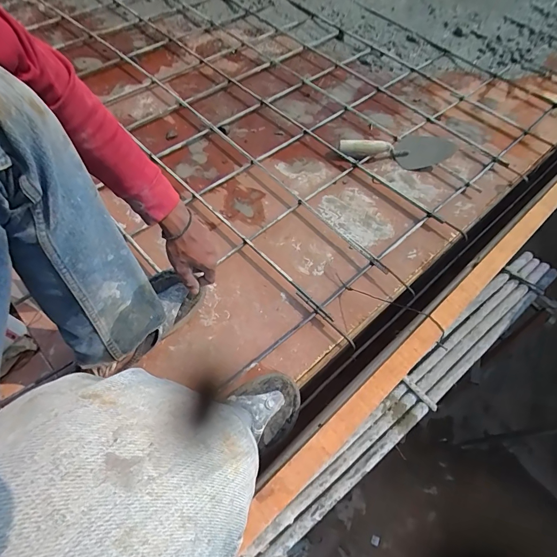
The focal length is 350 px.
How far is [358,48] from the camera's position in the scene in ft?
3.905

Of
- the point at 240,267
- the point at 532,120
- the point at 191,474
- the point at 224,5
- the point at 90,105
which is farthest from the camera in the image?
the point at 224,5

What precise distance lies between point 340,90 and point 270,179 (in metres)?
0.432

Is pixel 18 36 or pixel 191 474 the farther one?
pixel 18 36

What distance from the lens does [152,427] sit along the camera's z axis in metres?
0.145

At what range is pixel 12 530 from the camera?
11.1 centimetres

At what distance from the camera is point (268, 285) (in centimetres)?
75.3

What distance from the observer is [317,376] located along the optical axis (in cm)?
67.6

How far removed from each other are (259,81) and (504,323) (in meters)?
2.106

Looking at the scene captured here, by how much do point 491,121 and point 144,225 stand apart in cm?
103.4

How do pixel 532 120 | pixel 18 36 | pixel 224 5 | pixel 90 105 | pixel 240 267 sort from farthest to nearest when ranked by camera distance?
pixel 224 5, pixel 532 120, pixel 240 267, pixel 90 105, pixel 18 36

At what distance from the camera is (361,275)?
2.513 feet

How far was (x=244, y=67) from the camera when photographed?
1110 mm

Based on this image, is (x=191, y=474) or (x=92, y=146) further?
(x=92, y=146)

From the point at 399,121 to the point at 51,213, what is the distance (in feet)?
3.240

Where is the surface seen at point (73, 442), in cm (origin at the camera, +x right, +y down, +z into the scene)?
(-7.4, 5.9, 12.7)

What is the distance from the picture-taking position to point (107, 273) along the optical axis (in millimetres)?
461

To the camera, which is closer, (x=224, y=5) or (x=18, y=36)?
(x=18, y=36)

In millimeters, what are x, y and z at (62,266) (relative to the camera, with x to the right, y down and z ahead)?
(-236, -13, 386)

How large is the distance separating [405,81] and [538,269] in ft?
6.403

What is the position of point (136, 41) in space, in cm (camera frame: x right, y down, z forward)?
(-48.1, -80.1, 119.6)

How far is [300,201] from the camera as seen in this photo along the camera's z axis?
838 mm

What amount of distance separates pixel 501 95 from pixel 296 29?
2.344 ft
